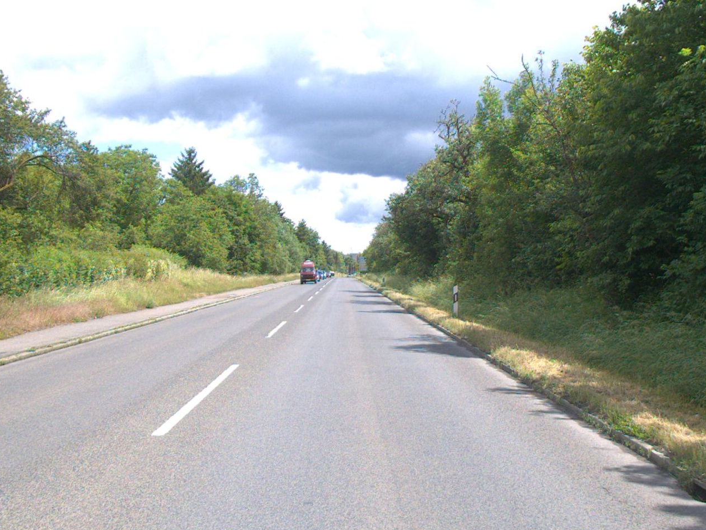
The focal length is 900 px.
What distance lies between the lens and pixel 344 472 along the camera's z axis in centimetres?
693

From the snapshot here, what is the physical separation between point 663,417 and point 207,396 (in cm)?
531

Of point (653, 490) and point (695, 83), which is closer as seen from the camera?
point (653, 490)

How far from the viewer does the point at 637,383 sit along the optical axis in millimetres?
12047

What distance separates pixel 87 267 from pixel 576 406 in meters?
33.7

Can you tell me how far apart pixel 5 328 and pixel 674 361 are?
15856 mm

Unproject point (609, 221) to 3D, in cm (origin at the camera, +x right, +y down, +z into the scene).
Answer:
(538, -86, 1876)

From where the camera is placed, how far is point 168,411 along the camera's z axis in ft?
31.8

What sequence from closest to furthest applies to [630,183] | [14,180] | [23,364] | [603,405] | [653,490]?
[653,490], [603,405], [23,364], [630,183], [14,180]

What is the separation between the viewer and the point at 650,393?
1107 centimetres

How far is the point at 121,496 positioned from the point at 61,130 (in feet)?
80.3

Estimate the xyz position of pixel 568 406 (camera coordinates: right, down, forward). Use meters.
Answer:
(2.49, 1.56, 10.33)

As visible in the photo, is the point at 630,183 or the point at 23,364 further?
the point at 630,183

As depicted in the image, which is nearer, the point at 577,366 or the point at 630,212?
the point at 577,366

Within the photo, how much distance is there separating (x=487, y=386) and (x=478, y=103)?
23.6 m

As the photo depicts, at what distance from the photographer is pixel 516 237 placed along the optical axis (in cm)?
3373

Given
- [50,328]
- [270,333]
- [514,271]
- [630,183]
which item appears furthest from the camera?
[514,271]

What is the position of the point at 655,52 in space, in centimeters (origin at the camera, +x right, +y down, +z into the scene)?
(629, -421, 1862)

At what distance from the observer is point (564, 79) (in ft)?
72.7

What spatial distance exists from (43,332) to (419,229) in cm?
4073

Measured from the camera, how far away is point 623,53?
18.3m

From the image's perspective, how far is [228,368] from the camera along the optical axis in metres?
14.2

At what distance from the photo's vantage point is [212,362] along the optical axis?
15224 mm
